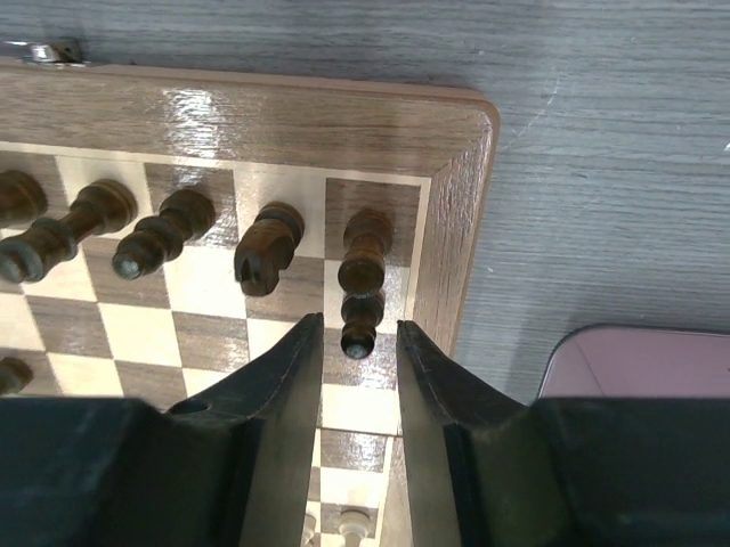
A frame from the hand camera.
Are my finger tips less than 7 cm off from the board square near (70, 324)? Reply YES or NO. NO
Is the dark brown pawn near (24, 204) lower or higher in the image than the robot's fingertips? higher
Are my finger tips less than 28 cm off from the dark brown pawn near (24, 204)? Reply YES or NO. YES
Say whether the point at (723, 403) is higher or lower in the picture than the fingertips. lower
